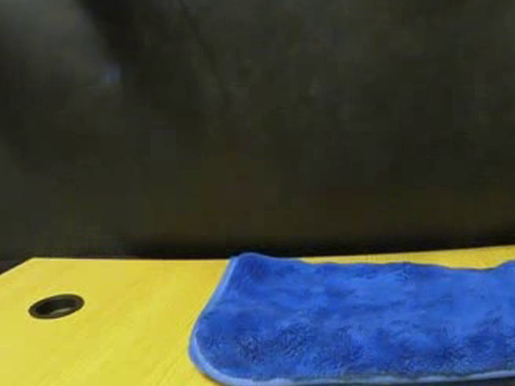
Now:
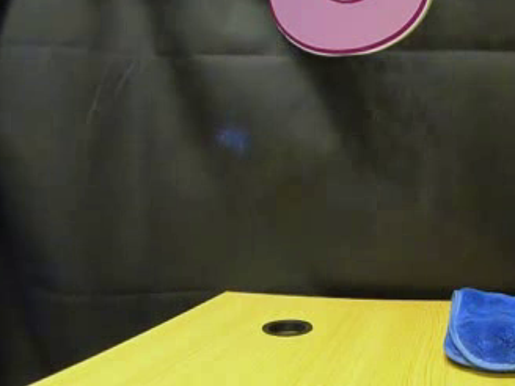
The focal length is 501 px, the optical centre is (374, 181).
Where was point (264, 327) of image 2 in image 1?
[32, 307]
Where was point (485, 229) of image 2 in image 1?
[290, 170]
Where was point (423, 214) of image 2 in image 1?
[212, 155]
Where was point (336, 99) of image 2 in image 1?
[108, 25]
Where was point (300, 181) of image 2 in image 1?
[78, 126]
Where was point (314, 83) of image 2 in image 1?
[87, 10]
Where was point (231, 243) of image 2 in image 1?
[22, 204]
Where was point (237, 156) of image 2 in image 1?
[15, 104]
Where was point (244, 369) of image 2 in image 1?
out of view
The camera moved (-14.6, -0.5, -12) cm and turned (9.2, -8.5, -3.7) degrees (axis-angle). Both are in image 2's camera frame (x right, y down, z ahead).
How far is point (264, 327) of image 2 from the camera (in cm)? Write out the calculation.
Match in image 1: (32, 307)
Lens distortion: too large to triangulate
Estimated depth ≈ 50.8 cm
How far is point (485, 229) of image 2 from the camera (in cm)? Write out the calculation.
Match in image 1: (290, 170)
Lens distortion: too large to triangulate
Estimated depth ≈ 59.5 cm
